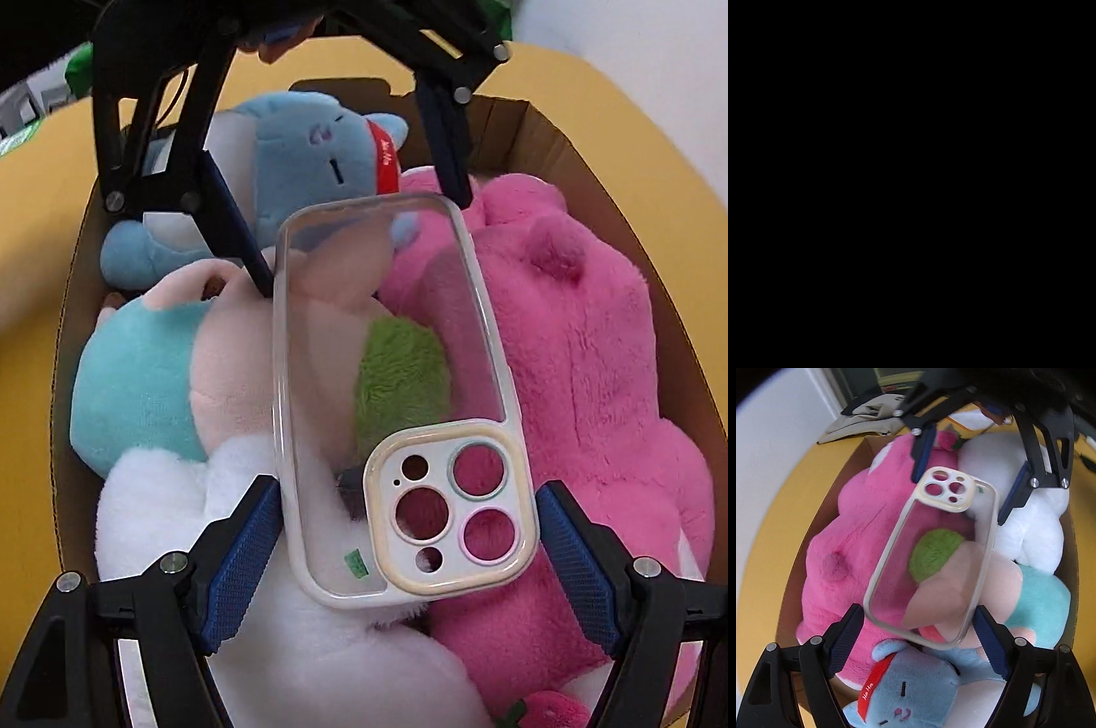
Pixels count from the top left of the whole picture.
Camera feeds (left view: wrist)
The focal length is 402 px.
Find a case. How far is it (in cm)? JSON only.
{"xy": [401, 395], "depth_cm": 14.7}
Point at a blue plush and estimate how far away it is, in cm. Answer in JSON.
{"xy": [310, 141], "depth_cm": 19.5}
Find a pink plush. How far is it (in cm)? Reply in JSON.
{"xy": [583, 382], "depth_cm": 16.2}
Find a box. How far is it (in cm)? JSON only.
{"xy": [550, 134], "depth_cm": 26.8}
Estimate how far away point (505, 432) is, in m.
0.118
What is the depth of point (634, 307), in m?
0.172
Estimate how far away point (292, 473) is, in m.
0.118
